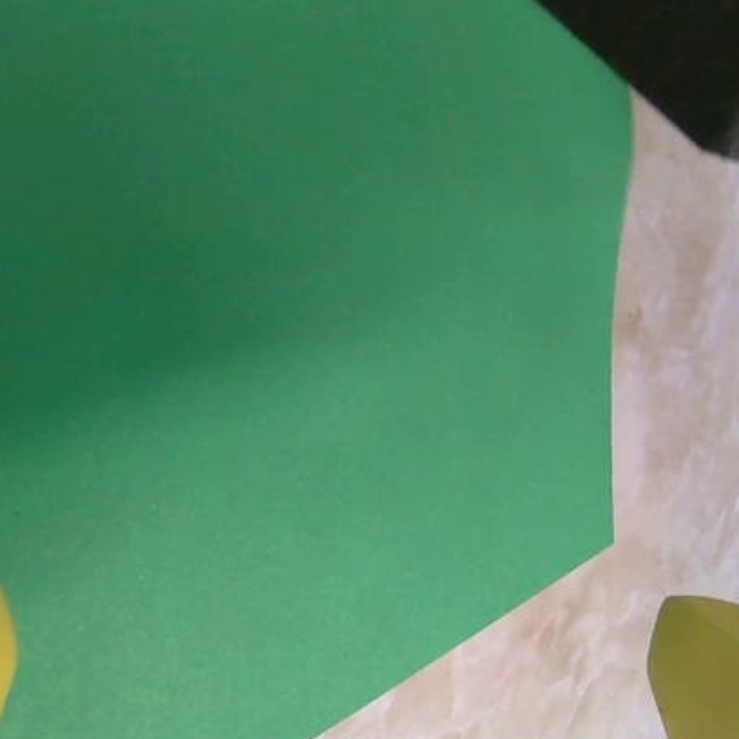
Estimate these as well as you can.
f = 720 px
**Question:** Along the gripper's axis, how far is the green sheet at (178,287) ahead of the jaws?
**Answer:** The fingertips would draw even with the green sheet at (178,287) after a forward move of 34 millimeters.

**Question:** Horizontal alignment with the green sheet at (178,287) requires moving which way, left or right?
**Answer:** Relative to the gripper, the green sheet at (178,287) is on the left.

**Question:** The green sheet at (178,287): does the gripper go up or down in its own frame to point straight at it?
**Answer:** In the end effector's frame, the vertical direction toward the green sheet at (178,287) is up.

